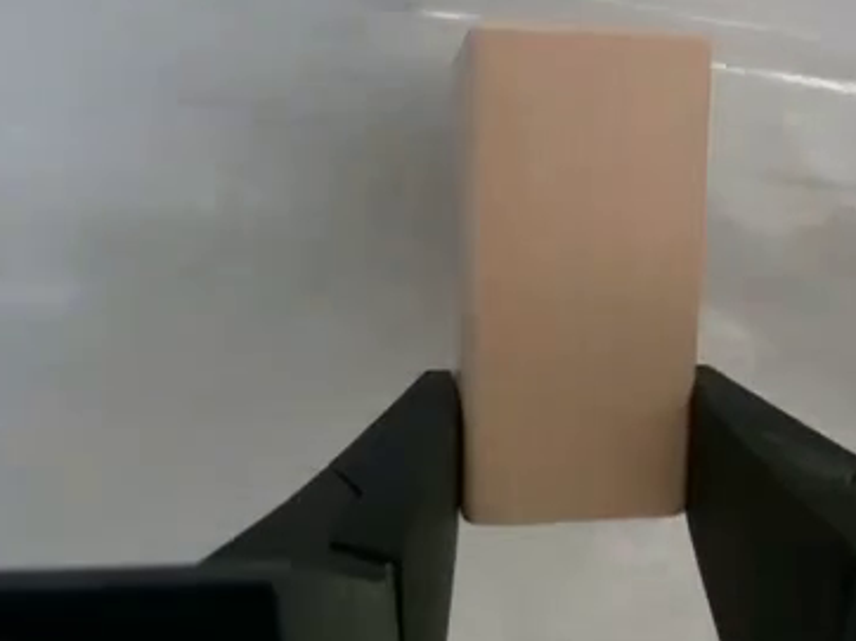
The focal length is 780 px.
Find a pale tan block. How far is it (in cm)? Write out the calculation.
Pixel: (585, 237)
Edge pixels: (585, 31), (585, 519)
Apparent span = 519 - 31 = 488 px
Real span ≈ 5.8 cm
Distance from the camera = focal length · real span / apparent span = 780 · 5.8 / 488 = 9.3 cm
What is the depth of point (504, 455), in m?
0.092
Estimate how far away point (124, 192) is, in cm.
12.9
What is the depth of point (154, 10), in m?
0.125
